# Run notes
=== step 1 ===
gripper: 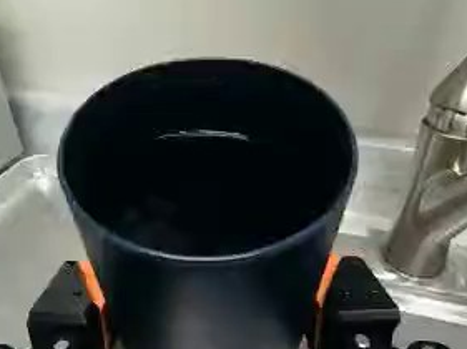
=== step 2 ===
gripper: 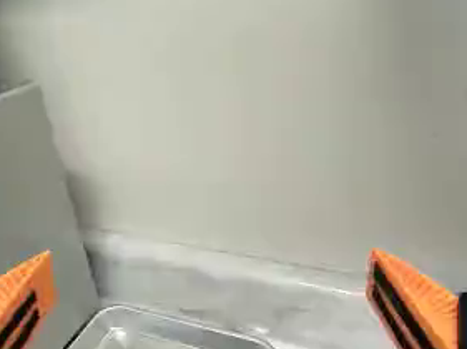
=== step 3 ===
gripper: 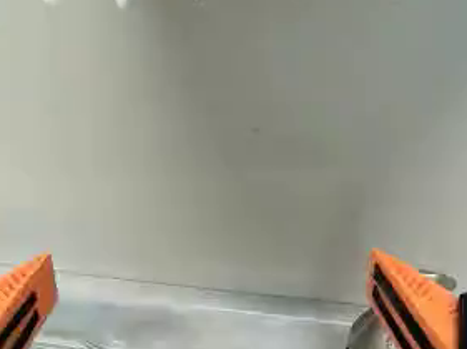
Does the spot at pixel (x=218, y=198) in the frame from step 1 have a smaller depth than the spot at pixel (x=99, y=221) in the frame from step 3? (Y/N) Y
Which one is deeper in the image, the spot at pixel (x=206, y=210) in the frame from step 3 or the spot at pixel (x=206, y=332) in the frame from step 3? spot at pixel (x=206, y=332) in the frame from step 3
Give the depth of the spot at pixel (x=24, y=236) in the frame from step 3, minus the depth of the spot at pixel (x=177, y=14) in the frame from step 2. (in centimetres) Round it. 9
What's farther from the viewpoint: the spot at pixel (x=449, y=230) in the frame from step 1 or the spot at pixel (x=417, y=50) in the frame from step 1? spot at pixel (x=417, y=50) in the frame from step 1
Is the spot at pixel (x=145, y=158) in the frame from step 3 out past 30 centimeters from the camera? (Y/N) Y
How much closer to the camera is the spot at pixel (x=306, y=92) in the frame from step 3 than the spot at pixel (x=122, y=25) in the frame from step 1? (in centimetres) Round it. 15
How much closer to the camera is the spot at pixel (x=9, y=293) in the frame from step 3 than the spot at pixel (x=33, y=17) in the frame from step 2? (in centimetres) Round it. 28
